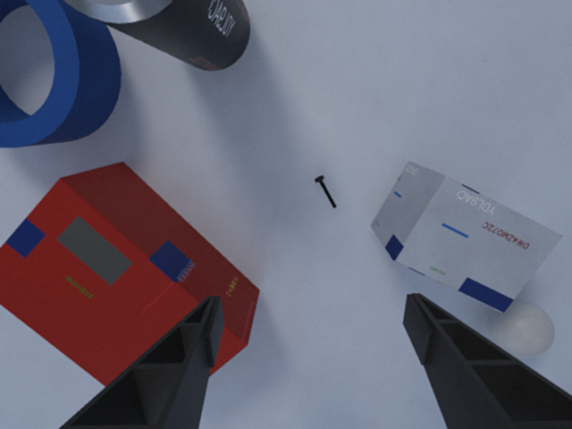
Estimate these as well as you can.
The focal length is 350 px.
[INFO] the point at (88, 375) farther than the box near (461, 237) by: 11.8 centimeters.
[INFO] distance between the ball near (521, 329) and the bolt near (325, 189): 16.8 centimeters.
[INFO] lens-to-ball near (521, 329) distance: 24.1 centimeters.
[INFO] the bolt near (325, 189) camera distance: 25.3 centimeters.
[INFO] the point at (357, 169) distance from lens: 25.3 centimeters.
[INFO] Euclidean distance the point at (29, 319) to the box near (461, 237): 26.2 centimeters.
